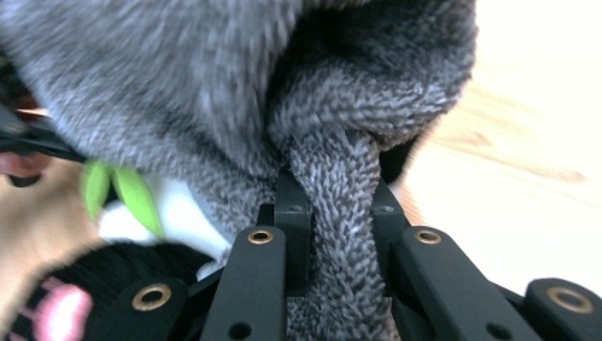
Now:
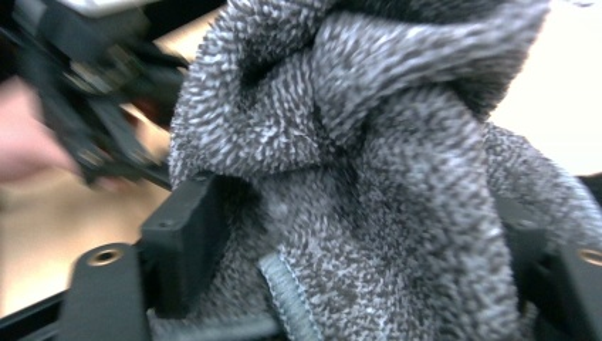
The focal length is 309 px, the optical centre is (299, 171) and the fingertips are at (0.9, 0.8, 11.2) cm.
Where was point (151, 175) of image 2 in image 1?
[33, 144]
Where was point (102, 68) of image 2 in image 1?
out of view
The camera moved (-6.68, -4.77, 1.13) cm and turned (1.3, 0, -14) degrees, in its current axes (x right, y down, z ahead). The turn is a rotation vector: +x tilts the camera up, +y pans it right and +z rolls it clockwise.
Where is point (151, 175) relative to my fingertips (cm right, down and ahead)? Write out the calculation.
In image 1: (33, 144)
Lens distortion: small
Corrected for the turn = (33, 144) rotated by (-1.3, 0, 14) degrees = (48, 88)
Parallax in x = 48 − 151 = -103 px
Pixels from centre = 48 − 299 = -251 px
Depth = (focal length × move right − pixels from centre × move ahead) ÷ parallax = (309 × (-6.68) − (-251) × 1.13) ÷ (-103) = (-2064.12 − (-283.63)) ÷ (-103) = -1780.49 ÷ (-103) = 17.3 cm
Right of the camera = (x − centre x) × depth ÷ focal length = (151 − 299) × 17.3 ÷ 309 = -8.3 cm
Down from the camera = (y − centre y) × depth ÷ focal length = (175 − 171) × 17.3 ÷ 309 = 0.2 cm
From the fingertips = (right, down, depth) − fingertips = (-8.3, 0.2, 17.3) − (0.9, 0.8, 11.2) = (-9.2, -0.6, 6.1) cm
Between the fingers? no
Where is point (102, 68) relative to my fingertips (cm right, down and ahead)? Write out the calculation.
In image 1: out of view, so can't triangulate
Depth by eye ≈ 17.9 cm
Right of the camera = (x − centre x) × depth ÷ focal length = (102 − 299) × 17.9 ÷ 309 = -11.4 cm
Down from the camera = (y − centre y) × depth ÷ focal length = (68 − 171) × 17.9 ÷ 309 = -6.0 cm
From the fingertips = (right, down, depth) − fingertips = (-11.4, -6.0, 17.9) − (0.9, 0.8, 11.2) = (-12.3, -6.8, 6.7) cm
Between the fingers? no
